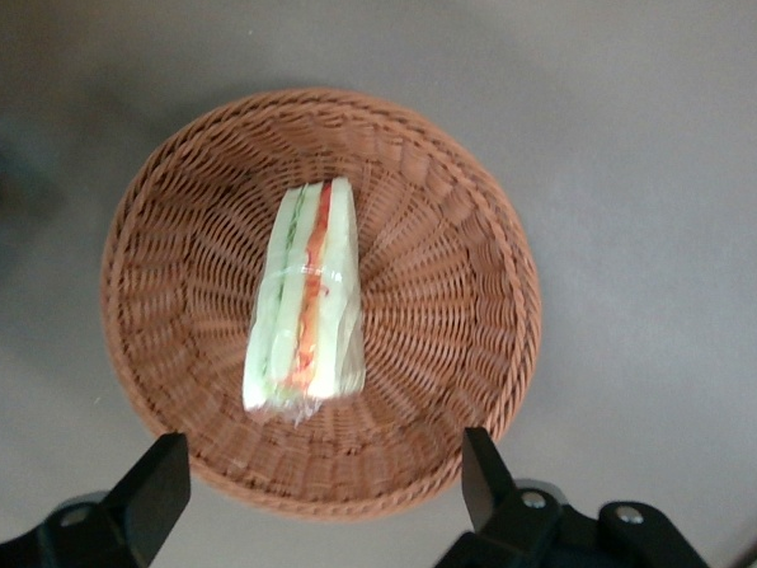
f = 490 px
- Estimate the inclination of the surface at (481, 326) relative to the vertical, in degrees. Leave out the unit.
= 32
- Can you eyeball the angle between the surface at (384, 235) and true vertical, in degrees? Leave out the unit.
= 87
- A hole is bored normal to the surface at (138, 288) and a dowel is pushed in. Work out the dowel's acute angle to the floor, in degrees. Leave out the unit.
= 29
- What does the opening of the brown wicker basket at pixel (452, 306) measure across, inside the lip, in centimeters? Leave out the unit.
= 27.0
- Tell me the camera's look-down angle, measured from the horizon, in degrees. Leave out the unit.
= 76
